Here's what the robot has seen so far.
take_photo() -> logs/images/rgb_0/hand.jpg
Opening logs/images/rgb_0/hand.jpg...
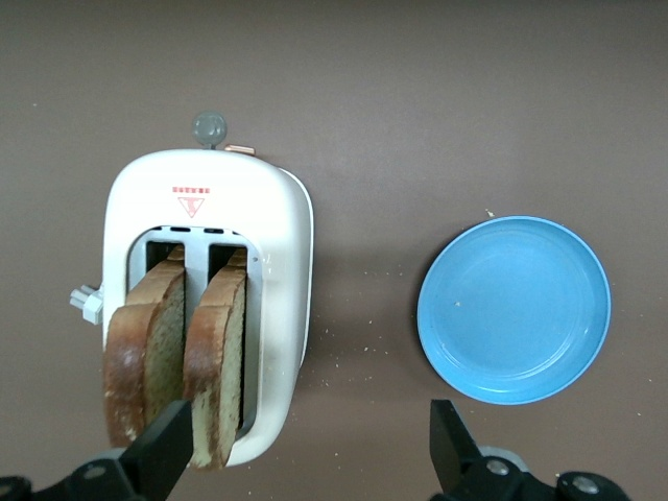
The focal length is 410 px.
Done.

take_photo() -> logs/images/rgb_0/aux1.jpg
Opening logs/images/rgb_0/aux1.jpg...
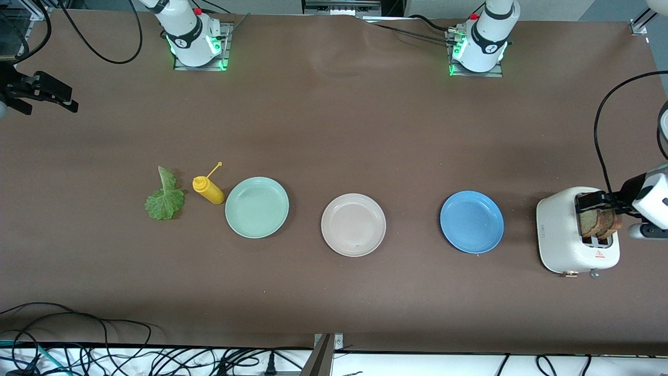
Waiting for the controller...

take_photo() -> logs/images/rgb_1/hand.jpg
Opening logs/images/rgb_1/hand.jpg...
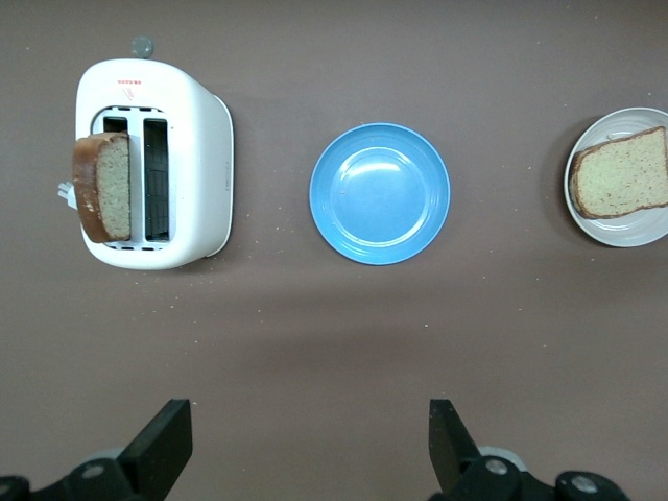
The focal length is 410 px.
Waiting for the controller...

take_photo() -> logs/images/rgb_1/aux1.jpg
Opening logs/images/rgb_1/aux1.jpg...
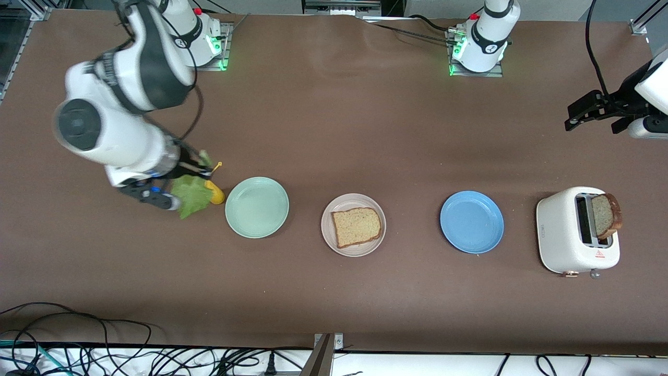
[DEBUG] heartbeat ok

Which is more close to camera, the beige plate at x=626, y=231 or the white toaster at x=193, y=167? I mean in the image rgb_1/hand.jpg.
the white toaster

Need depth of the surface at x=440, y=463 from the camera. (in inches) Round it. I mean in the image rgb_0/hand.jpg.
5 in

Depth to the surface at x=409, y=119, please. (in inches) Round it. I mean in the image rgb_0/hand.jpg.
16 in

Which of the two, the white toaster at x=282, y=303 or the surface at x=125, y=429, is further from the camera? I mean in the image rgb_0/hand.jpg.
the white toaster at x=282, y=303

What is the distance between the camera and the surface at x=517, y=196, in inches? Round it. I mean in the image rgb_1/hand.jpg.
24 in

